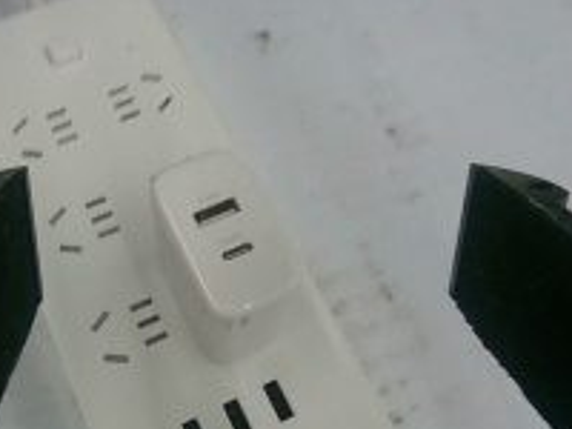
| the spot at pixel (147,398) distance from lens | 7 inches |
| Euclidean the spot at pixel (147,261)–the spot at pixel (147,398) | 2 inches |
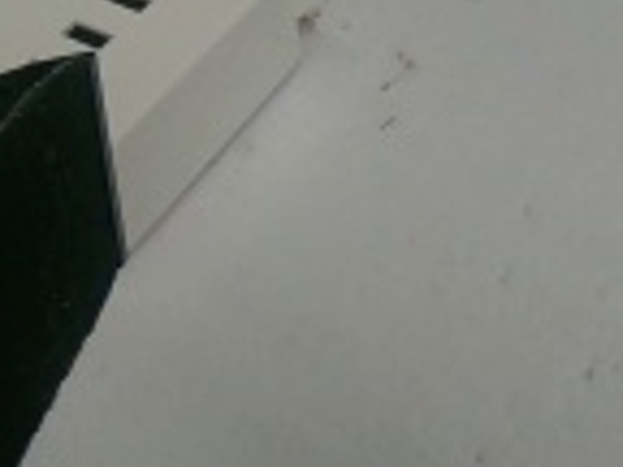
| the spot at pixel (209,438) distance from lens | 8 inches |
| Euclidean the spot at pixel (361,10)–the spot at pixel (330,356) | 4 inches |
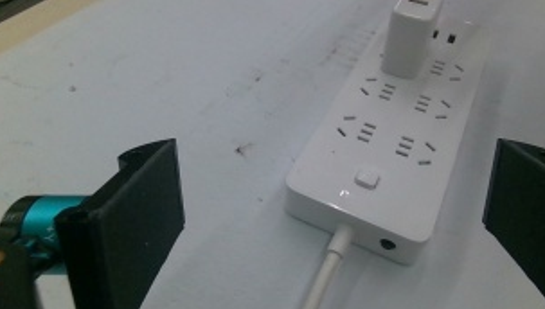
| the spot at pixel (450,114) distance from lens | 10 inches |
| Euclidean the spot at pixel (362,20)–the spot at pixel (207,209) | 9 inches |
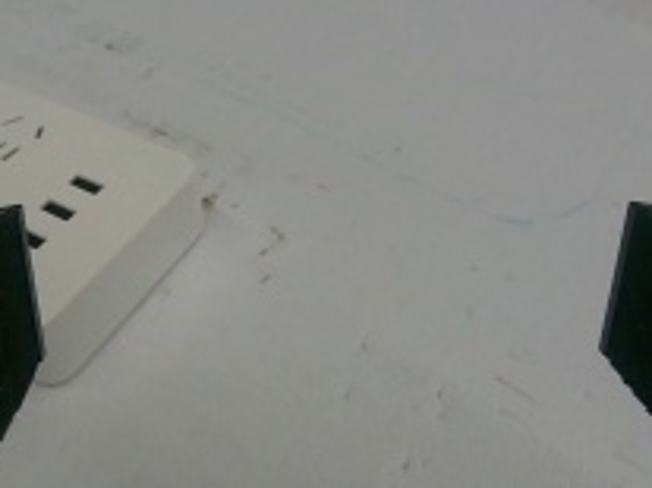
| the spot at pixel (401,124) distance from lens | 12 inches |
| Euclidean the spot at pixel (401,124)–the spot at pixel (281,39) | 3 inches |
